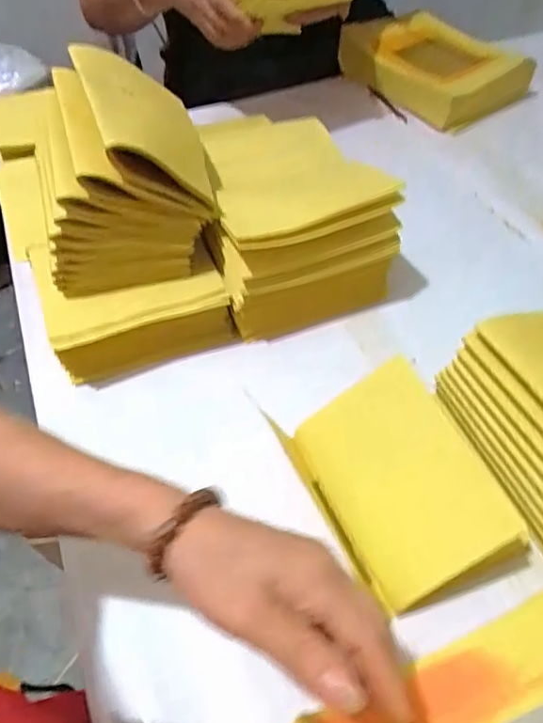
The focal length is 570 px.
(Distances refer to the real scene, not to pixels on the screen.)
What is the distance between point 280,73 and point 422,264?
0.616 m

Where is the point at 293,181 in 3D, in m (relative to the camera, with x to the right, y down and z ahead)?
(0.021, -0.174, 0.558)

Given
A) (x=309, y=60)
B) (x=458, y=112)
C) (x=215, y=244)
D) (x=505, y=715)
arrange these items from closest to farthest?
(x=505, y=715) < (x=215, y=244) < (x=458, y=112) < (x=309, y=60)

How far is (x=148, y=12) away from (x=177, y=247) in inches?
18.98

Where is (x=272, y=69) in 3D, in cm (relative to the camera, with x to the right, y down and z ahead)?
(0.2, -55.6, 109.4)

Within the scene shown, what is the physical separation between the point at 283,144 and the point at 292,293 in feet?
0.619

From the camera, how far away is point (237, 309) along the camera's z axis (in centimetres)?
52.2

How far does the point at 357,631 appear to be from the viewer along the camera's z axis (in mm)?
255

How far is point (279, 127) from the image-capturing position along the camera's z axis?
646 mm

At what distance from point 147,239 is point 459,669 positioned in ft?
1.249

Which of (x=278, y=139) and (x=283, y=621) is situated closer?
(x=283, y=621)

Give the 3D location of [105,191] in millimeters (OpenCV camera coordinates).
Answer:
(-125, -128, 433)

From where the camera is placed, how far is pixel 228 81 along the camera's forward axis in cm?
113.7

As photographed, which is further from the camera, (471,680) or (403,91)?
(403,91)

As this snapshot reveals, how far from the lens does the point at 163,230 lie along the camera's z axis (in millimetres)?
477

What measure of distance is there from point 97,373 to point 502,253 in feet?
1.566

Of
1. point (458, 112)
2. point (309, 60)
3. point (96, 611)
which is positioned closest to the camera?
point (96, 611)

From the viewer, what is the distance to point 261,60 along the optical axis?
1.078 metres

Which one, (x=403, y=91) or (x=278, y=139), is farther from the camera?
(x=403, y=91)

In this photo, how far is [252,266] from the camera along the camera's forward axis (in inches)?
19.10

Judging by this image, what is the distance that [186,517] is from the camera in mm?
271

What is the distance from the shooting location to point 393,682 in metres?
0.255

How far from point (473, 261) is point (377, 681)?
54.0 cm
